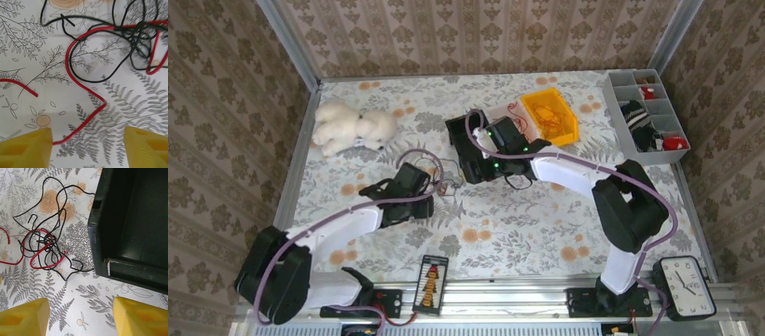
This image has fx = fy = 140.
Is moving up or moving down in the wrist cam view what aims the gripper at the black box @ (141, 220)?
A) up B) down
A) up
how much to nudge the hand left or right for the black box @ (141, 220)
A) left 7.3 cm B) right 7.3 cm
B) right 7.3 cm
